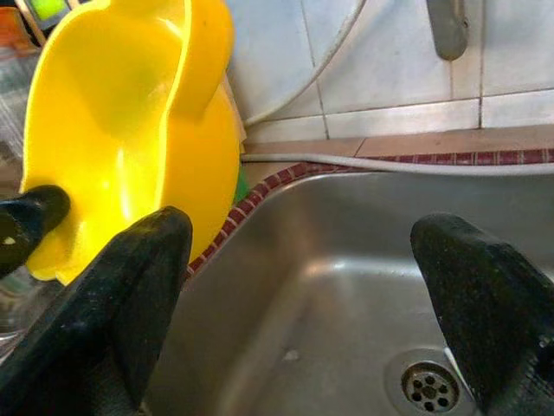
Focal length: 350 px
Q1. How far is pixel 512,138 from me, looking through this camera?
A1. around 35.7 cm

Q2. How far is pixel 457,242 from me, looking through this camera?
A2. around 8.0 cm

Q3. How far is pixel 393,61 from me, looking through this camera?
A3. around 40.0 cm

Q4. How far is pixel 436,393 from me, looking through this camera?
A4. around 32.5 cm

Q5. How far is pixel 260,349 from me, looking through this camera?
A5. around 39.2 cm

